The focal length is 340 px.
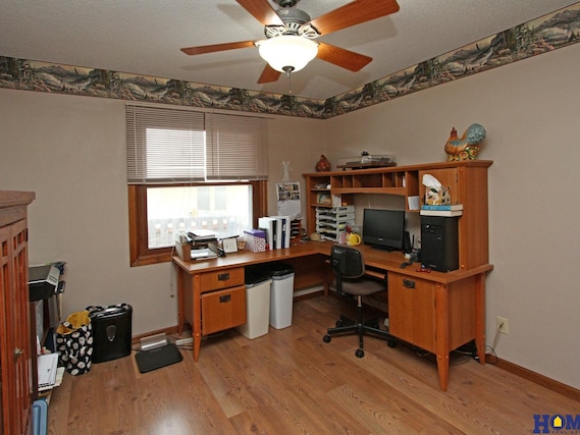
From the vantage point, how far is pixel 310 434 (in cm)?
197

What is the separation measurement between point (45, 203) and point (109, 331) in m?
1.17

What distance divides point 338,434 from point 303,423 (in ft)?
0.73

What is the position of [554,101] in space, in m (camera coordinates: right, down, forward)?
(1.73, -0.76, 2.29)

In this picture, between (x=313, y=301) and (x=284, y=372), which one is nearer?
(x=284, y=372)

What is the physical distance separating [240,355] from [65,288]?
1.56m

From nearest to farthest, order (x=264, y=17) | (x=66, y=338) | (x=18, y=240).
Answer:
(x=18, y=240)
(x=264, y=17)
(x=66, y=338)

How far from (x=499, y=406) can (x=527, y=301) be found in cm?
76

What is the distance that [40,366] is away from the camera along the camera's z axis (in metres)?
2.21

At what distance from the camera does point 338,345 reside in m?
3.01

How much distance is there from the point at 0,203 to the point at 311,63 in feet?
8.48

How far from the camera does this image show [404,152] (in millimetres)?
3310

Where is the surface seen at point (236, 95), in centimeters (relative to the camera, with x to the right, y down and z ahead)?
(-56, -128, 357)

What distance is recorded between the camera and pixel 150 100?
3101 mm

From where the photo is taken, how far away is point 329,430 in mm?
2002

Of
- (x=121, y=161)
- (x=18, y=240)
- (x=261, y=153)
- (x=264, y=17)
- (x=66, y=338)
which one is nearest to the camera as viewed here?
(x=18, y=240)

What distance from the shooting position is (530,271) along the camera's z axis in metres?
2.47

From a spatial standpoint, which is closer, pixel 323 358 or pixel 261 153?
pixel 323 358

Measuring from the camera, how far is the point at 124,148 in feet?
9.87

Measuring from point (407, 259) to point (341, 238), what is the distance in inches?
36.1

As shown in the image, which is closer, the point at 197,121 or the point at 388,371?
the point at 388,371

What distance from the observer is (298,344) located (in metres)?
3.04

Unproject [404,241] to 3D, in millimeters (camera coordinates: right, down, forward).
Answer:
(1055, 226, 3193)
